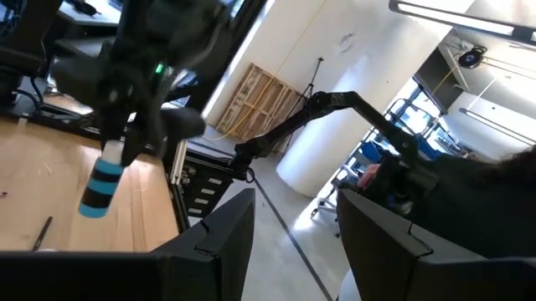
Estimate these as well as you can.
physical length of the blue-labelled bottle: 10.4 cm
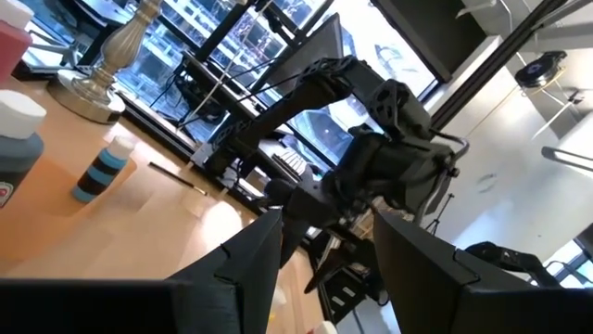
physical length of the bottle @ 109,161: 10.5 cm
